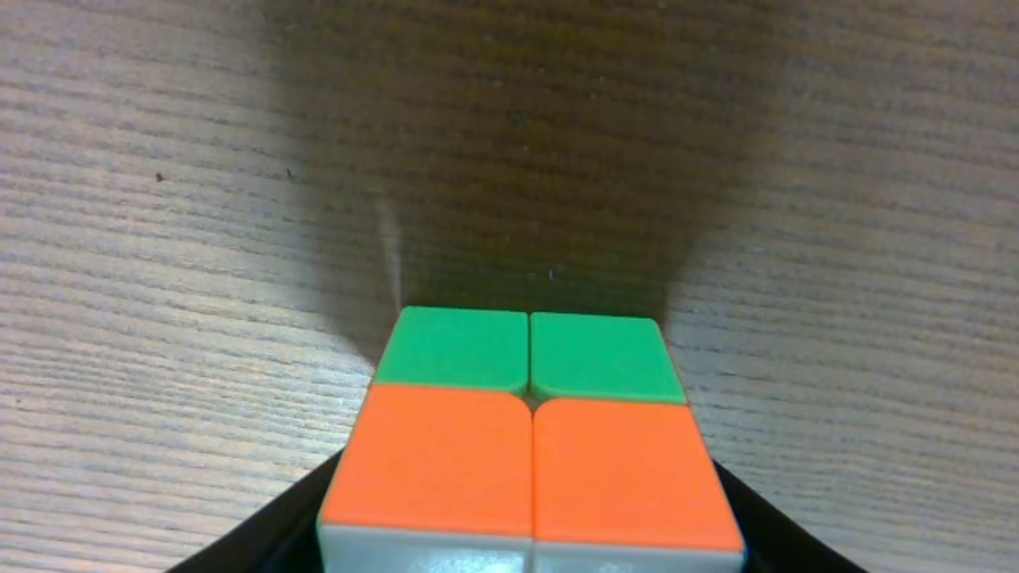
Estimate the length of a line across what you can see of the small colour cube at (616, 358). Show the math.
True span: about 2.4 cm
Opposite edges: (533, 355), (671, 360)
Apparent span = sqrt((671 - 533)^2 + (360 - 355)^2) = 138 px
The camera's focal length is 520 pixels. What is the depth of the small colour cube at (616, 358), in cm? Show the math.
Depth = focal length * true span / apparent span = 520 * 2.4 / 138 = 9.0 cm
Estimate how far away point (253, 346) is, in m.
0.108
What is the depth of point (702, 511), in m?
0.064
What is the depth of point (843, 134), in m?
0.085
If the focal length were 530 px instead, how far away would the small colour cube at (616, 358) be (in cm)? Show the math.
Depth = focal length * true span / apparent span = 530 * 2.4 / 138 = 9.2 cm
